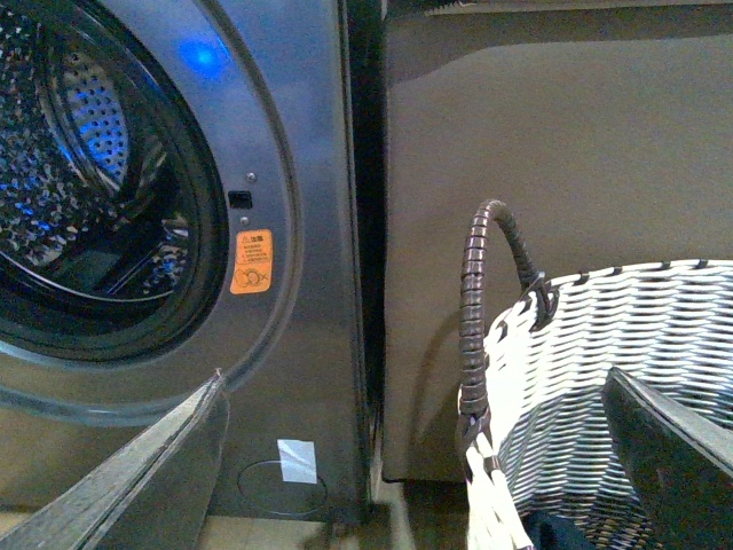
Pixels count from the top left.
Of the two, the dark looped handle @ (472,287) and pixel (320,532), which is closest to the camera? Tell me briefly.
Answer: The nearer one is the dark looped handle @ (472,287).
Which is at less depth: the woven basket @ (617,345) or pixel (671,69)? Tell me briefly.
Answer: Pixel (671,69) is closer.
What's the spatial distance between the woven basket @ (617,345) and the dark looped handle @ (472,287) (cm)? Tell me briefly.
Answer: I get 23.7 centimeters.
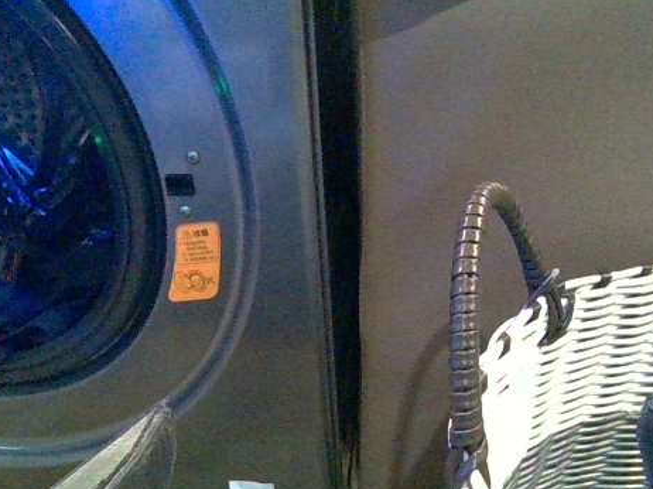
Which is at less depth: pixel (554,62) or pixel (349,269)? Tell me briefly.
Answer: Pixel (554,62) is closer.
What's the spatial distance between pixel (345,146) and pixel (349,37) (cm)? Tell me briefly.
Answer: I get 6.8 centimeters.
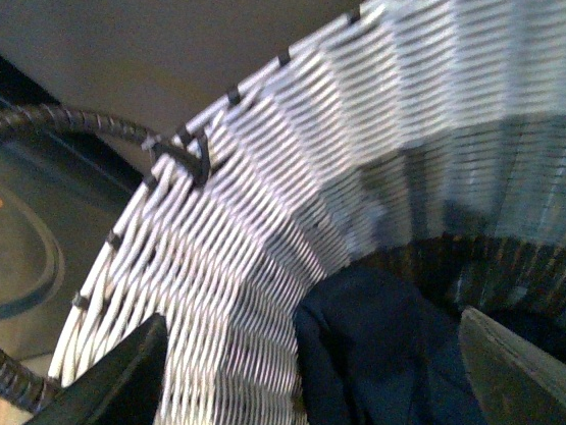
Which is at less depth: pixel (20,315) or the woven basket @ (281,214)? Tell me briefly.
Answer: The woven basket @ (281,214) is closer.
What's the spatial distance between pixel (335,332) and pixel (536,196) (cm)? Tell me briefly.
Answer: I get 21.2 centimeters.
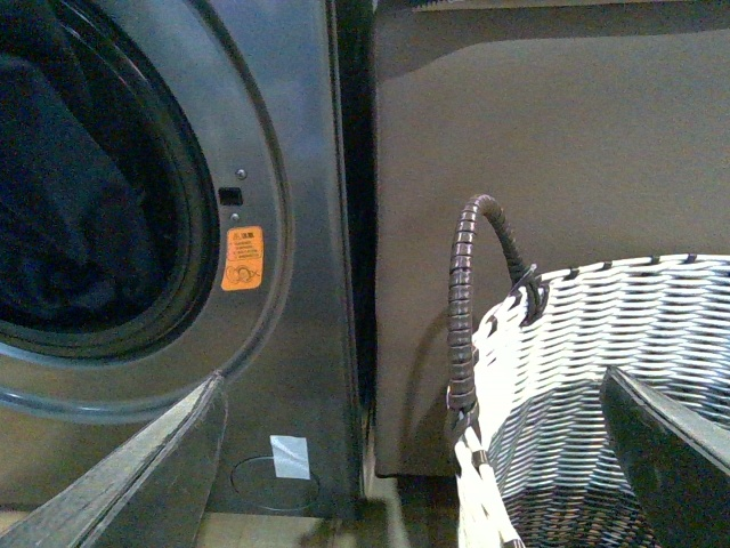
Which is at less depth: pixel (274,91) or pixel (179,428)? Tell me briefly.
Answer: Pixel (179,428) is closer.
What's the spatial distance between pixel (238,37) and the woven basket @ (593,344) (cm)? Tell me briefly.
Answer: I get 34.9 centimeters.
